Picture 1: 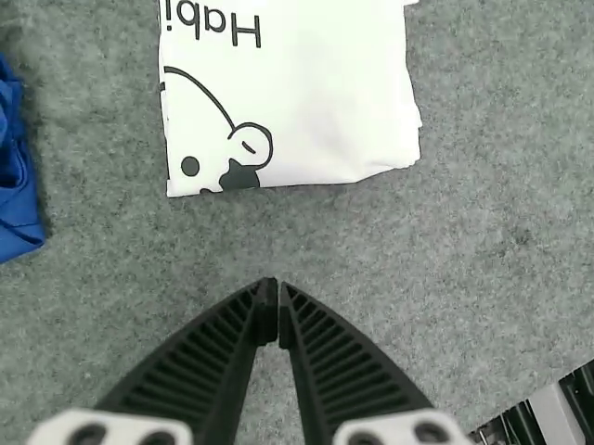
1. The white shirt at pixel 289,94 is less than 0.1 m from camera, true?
no
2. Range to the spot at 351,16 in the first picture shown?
around 0.245 m
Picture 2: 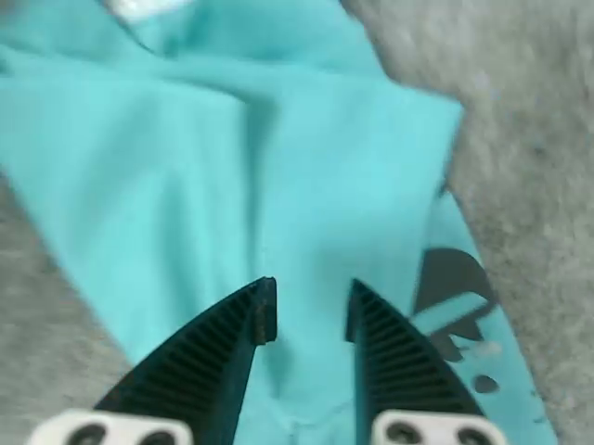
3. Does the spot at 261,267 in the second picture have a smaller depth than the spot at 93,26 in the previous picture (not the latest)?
yes
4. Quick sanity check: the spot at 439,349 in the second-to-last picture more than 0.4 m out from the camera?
no
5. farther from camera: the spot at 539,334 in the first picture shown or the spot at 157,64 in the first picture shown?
the spot at 539,334 in the first picture shown
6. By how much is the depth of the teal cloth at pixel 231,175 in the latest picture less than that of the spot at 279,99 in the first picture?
0.096 m
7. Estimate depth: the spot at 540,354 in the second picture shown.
around 0.178 m
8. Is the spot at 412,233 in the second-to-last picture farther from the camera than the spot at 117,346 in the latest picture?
yes
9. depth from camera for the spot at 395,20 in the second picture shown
around 0.134 m
